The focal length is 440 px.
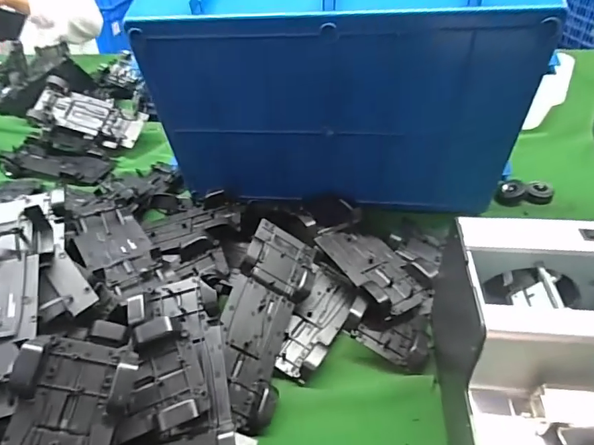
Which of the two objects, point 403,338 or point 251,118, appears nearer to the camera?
point 403,338

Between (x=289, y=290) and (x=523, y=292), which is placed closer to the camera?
(x=523, y=292)

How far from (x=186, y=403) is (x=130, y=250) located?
197 mm

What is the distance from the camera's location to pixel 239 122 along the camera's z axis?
1.753 feet

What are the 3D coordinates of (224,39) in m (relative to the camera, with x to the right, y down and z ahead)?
(-0.079, -0.198, 0.469)

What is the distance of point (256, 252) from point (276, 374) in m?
0.119

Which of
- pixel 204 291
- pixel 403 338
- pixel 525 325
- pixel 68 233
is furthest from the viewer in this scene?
pixel 68 233

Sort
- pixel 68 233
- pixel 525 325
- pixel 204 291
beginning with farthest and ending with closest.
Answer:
pixel 68 233 → pixel 204 291 → pixel 525 325

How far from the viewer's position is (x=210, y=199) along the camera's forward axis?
0.550 metres

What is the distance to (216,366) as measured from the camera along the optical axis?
0.356 m

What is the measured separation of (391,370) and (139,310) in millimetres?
241

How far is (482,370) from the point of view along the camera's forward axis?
363 mm

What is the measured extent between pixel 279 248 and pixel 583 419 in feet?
0.948

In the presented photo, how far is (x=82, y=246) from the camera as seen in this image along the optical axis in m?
0.462

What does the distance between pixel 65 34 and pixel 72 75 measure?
39.4 centimetres

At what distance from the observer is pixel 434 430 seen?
37.3 centimetres

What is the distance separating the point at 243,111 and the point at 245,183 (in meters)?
0.110

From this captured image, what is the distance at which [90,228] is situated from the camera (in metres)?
0.486

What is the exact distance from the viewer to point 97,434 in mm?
304

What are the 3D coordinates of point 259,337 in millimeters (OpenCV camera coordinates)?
(-37, 110, 419)

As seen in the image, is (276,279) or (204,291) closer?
(204,291)

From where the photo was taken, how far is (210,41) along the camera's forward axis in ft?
1.532

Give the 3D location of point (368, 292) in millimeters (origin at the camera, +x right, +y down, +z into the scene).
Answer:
(69, 68, 428)
